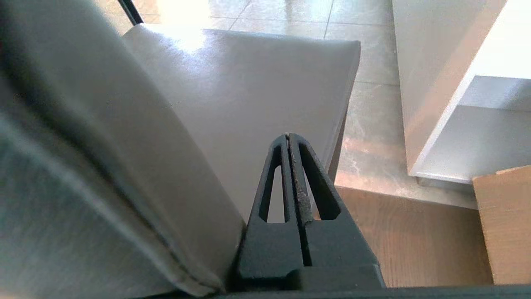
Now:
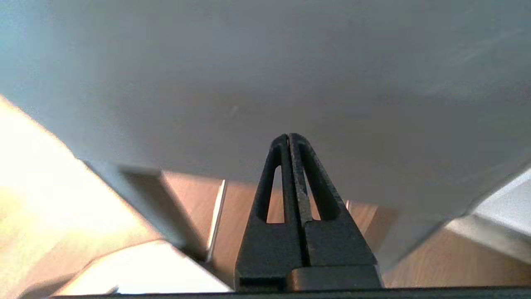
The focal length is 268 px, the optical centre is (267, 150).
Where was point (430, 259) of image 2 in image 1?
[394, 224]
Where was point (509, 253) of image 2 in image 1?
[449, 203]
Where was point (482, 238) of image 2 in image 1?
[428, 198]
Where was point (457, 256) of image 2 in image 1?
[413, 216]
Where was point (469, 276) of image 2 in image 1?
[426, 230]
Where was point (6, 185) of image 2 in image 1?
out of view
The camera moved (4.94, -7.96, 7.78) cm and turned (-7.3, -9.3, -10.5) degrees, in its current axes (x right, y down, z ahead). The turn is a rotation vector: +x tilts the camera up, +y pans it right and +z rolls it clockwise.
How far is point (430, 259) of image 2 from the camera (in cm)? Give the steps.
Match in image 1: (394, 224)
Lens distortion: small
Corrected for the turn = (394, 224) rotated by (7.3, 9.3, 10.5) degrees = (432, 220)
Parallax in y = 220 - 259 = -39 px
Pixels from centre = 220 - 150 = 70 px
Depth = (focal length * move down - pixels from centre * move ahead) / parallax = (268 * (-7.96) - 70 * 7.78) / (-39) = (-2133.28 - 544.6) / (-39) = -2677.88 / (-39) = 68.7 cm
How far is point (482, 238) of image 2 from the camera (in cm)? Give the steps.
Match in image 1: (428, 198)
Lens distortion: small
Corrected for the turn = (428, 198) rotated by (7.3, 9.3, 10.5) degrees = (479, 202)
Parallax in y = 202 - 238 = -36 px
Pixels from centre = 202 - 150 = 52 px
Depth = (focal length * move down - pixels from centre * move ahead) / parallax = (268 * (-7.96) - 52 * 7.78) / (-36) = (-2133.28 - 404.56) / (-36) = -2537.84 / (-36) = 70.5 cm
